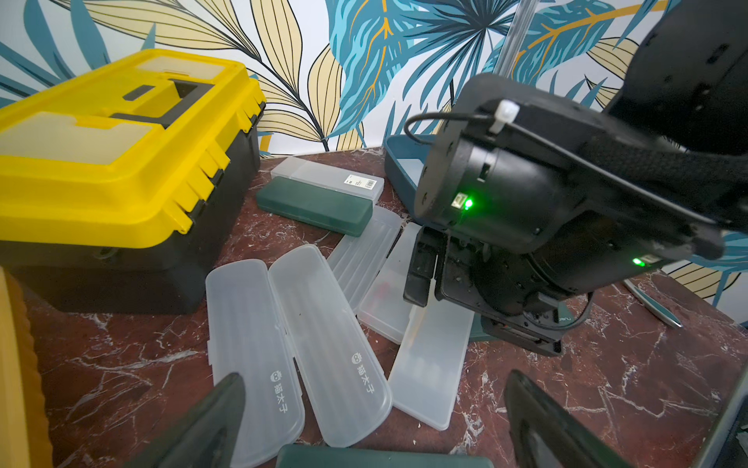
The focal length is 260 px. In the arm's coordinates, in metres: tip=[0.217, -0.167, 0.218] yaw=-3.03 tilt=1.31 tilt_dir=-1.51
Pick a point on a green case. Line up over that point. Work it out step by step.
Green case: pixel (320, 207)
Where the gripper would land: below the image
Gap right in the image ≈ -0.056 m
Gap up in the image ≈ 0.310 m
Image right, in the arm's axes = (cos(yaw), sin(yaw)) = (cos(-3.03), sin(-3.03)) = (-0.994, -0.111)
Image up, in the arm's axes = (-sin(yaw), cos(yaw)) = (0.111, -0.994)
Move = gap right × image right + gap up × image up = -0.056 × (-0.994, -0.111) + 0.310 × (0.111, -0.994) = (0.090, -0.302) m
Target = tip + move = (0.217, -0.167) + (0.090, -0.302) = (0.307, -0.469) m
Distance to move = √(0.090² + (-0.302)²) = 0.315 m
Lined up to begin with (within 0.02 m)? 0.315 ≥ 0.02, so no
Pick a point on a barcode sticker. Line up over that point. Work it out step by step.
Barcode sticker: pixel (357, 181)
Where the gripper would land: below the image
Gap right in the image ≈ -0.001 m
Gap up in the image ≈ 0.394 m
Image right, in the arm's axes = (cos(yaw), sin(yaw)) = (cos(-3.03), sin(-3.03)) = (-0.994, -0.111)
Image up, in the arm's axes = (-sin(yaw), cos(yaw)) = (0.111, -0.994)
Move = gap right × image right + gap up × image up = -0.001 × (-0.994, -0.111) + 0.394 × (0.111, -0.994) = (0.045, -0.392) m
Target = tip + move = (0.217, -0.167) + (0.045, -0.392) = (0.262, -0.559) m
Distance to move = √(0.045² + (-0.392)²) = 0.395 m
Lined up to begin with (within 0.02 m)? 0.395 ≥ 0.02, so no
